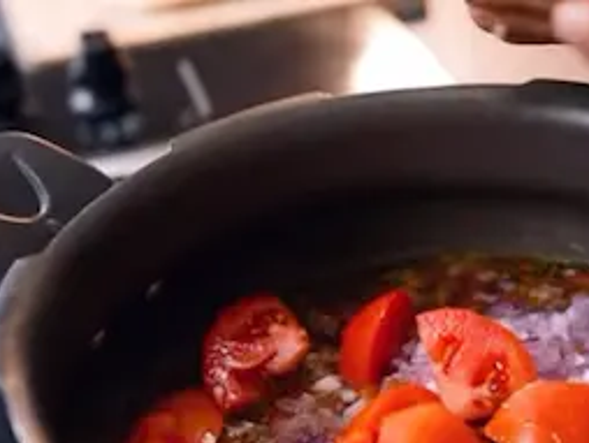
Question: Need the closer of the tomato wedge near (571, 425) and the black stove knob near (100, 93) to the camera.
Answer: the tomato wedge

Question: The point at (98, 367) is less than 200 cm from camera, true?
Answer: yes

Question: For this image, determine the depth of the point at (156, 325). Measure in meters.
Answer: roughly 0.983 m

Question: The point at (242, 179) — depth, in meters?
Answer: roughly 0.988 m

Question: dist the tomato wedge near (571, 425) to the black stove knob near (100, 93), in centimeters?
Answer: roughly 34.3 cm

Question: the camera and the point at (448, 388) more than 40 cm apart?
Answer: yes

